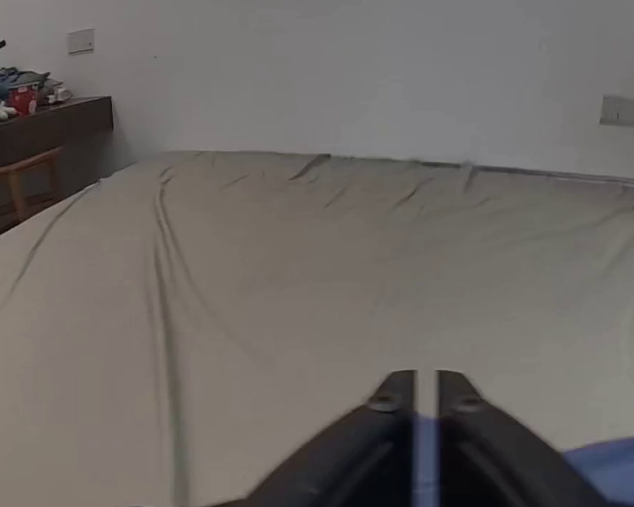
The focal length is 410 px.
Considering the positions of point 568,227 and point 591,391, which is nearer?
point 591,391

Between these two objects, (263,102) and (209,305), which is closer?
(209,305)

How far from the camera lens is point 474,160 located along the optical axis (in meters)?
1.299

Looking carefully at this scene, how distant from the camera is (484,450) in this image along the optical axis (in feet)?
0.237

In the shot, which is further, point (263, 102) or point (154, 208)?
point (263, 102)

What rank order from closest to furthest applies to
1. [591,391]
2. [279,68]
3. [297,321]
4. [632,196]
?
[591,391], [297,321], [632,196], [279,68]

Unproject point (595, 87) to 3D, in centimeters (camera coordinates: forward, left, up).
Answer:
(106.8, -91.4, 54.8)

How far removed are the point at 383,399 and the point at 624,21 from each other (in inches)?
59.67

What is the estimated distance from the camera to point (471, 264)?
0.716 metres

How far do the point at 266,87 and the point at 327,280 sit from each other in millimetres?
945

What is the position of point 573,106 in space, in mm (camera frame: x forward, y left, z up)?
(1121, -847, 487)

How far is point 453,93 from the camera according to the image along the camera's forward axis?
1221 mm

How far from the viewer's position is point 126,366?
51.1 centimetres

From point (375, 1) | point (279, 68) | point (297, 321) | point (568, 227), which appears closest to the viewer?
point (297, 321)

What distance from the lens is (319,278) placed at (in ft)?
2.322

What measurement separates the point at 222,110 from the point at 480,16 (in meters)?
0.973

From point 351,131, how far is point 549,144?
2.278 feet

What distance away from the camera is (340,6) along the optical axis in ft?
3.911

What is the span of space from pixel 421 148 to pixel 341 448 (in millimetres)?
1359

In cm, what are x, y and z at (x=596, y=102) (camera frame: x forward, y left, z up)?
(108.9, -92.5, 50.0)

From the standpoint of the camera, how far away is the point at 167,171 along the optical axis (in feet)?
4.330

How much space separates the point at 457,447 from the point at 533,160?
1405 mm

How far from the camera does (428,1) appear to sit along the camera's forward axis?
1110 mm
